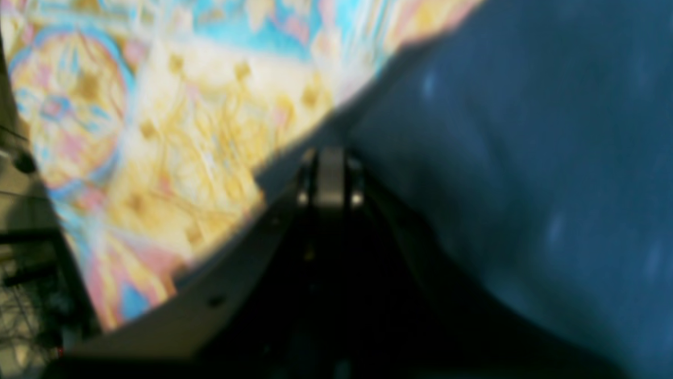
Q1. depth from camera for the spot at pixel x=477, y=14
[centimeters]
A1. 12.1 cm

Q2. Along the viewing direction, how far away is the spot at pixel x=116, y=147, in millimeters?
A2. 148 mm

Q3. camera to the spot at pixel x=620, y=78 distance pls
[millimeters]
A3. 111 mm

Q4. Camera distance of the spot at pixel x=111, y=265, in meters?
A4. 0.146 m

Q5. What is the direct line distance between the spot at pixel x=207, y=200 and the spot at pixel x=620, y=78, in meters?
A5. 0.168 m

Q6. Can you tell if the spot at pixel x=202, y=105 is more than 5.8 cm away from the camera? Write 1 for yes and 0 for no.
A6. 1

